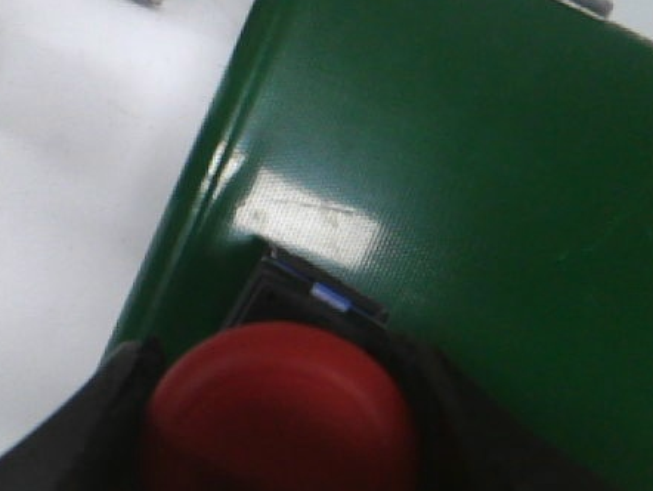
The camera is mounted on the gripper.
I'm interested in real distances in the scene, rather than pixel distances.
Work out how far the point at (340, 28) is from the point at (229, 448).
10.6 cm
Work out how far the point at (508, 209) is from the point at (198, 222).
7.6 cm
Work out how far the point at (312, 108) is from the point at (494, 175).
4.7 cm
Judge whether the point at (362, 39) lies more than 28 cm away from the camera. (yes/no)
no
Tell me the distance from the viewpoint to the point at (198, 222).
16.9 cm
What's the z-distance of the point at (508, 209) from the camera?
18.1 cm
